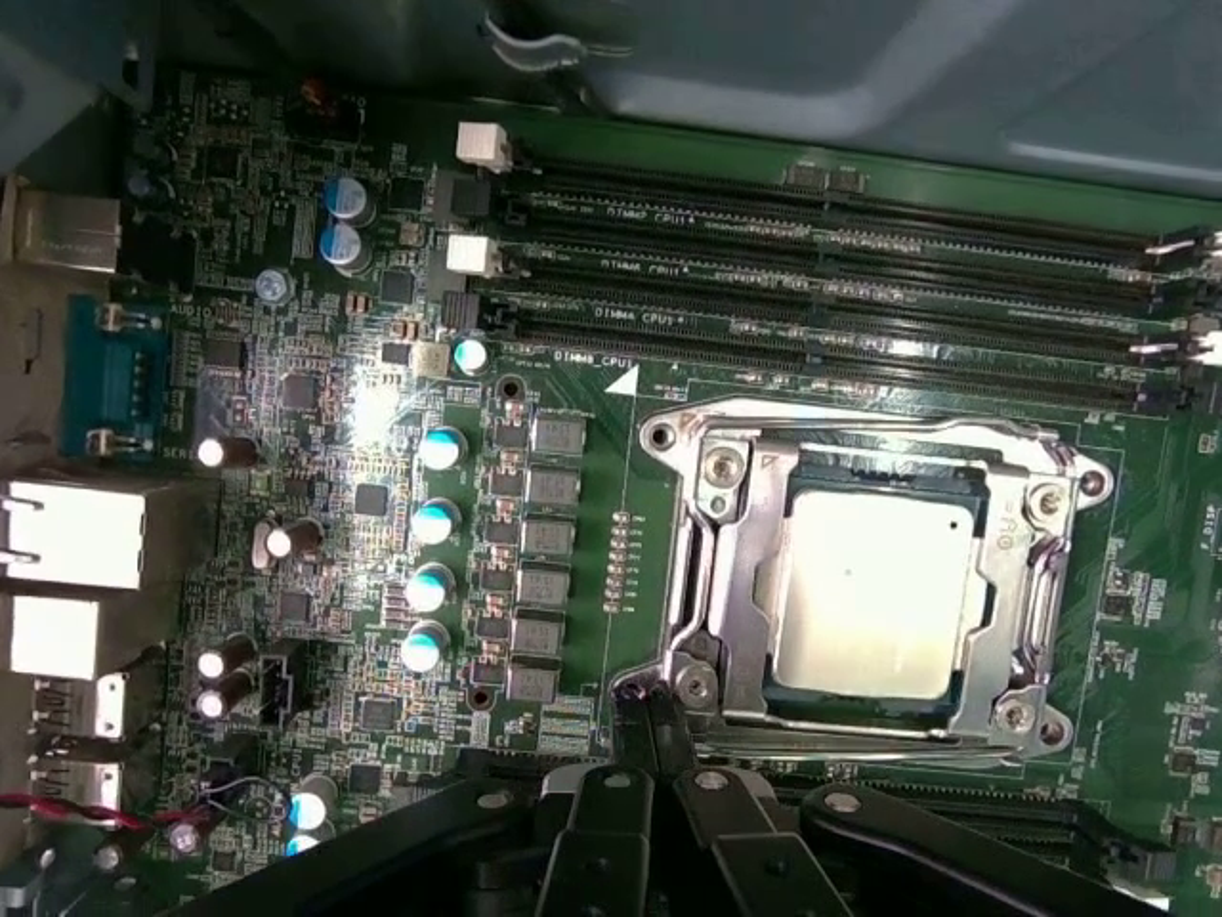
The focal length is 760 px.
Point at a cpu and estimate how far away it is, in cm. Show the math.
Pixel: (881, 595)
Edges: (871, 695), (887, 496)
Span in the image = sqrt((887 - 871)**2 + (695 - 496)**2) = 200 px
Actual span ~ 4.3 cm
Distance = focal length * actual span / span in the image = 760 * 4.3 / 200 = 16.3 cm
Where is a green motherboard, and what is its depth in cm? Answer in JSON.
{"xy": [571, 497], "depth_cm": 15.4}
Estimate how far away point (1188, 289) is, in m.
0.151
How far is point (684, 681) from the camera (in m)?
0.159
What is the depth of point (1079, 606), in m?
0.168
